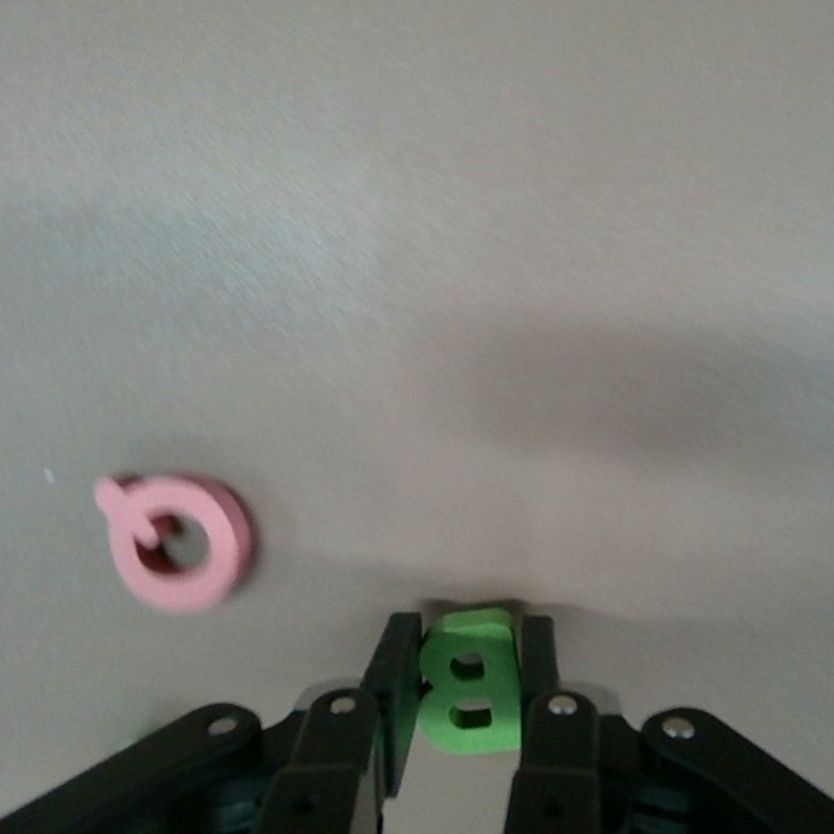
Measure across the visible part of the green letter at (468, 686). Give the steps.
True span: about 3.1 cm
Endpoints: (468, 610), (468, 754)
Span in pixels = 754 - 610 = 144 px
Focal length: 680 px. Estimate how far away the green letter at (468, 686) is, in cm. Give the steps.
Depth = focal length * true span / span in pixels = 680 * 3.1 / 144 = 14.6 cm
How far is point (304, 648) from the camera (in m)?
0.172
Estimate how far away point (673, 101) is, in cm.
14.7
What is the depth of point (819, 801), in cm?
9.3
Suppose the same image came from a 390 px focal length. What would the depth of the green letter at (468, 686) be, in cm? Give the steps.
Depth = focal length * true span / span in pixels = 390 * 3.1 / 144 = 8.4 cm
